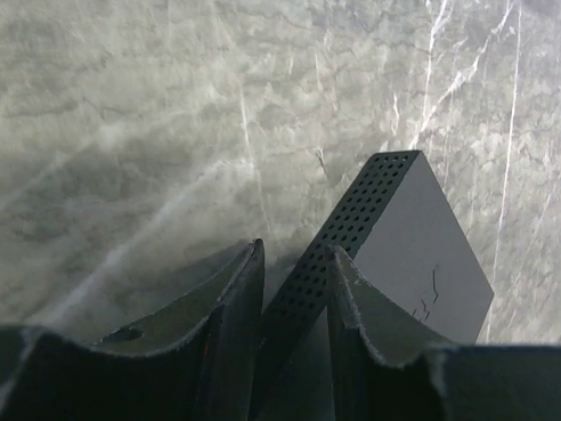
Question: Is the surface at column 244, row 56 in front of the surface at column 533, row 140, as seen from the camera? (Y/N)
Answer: Y

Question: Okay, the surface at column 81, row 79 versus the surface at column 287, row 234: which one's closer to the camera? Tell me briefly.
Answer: Going with the surface at column 81, row 79.

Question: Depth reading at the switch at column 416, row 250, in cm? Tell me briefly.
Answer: Looks like 17.9 cm.

